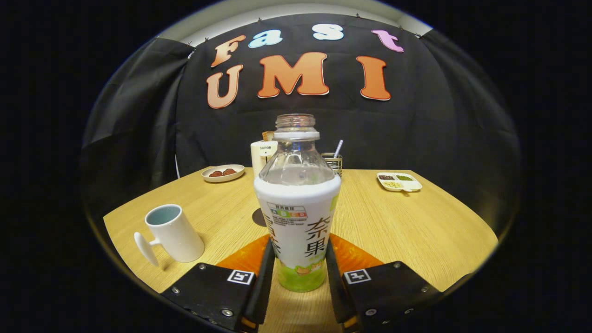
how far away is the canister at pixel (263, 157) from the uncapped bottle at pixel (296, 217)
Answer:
38.2 centimetres
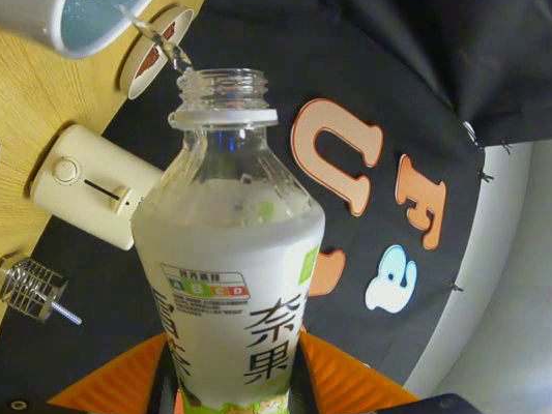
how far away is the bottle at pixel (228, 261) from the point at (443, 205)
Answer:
128.5 centimetres
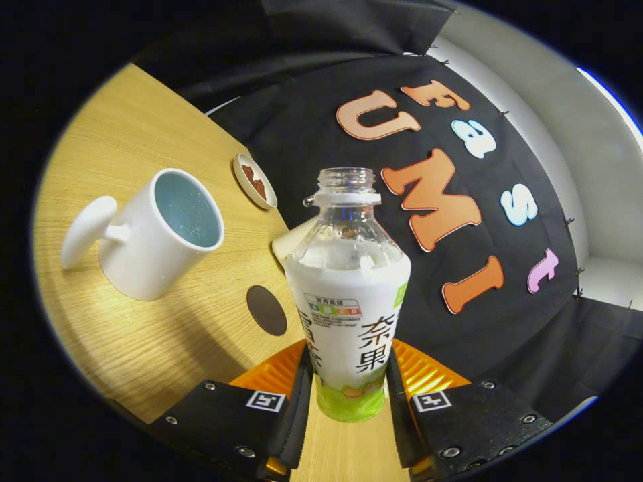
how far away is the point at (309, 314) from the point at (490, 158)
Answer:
102.5 centimetres
